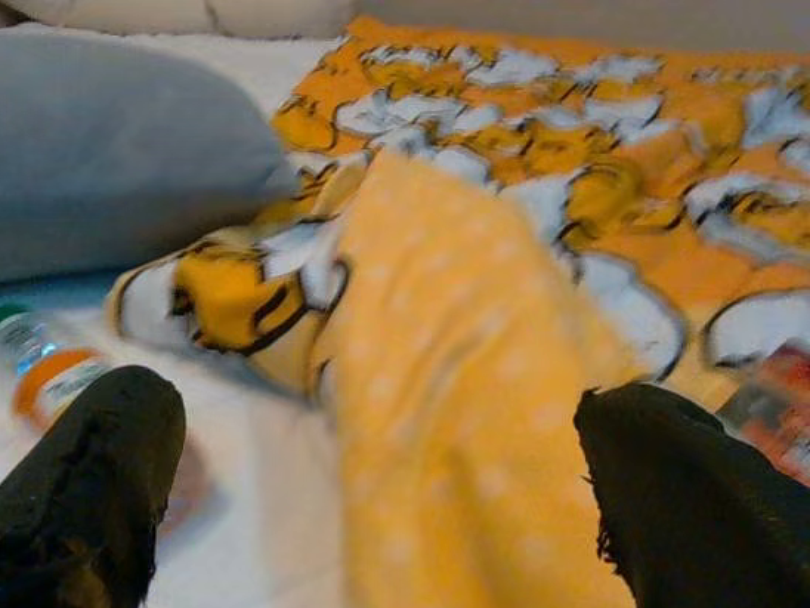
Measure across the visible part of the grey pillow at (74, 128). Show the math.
Actual size: about 15.6 cm
Edges: (71, 39), (80, 271)
Size in pixels = sqrt((80 - 71)^2 + (271 - 39)^2) = 232 px
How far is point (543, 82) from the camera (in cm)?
86.9
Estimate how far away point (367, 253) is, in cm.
30.3
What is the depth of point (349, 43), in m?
1.021
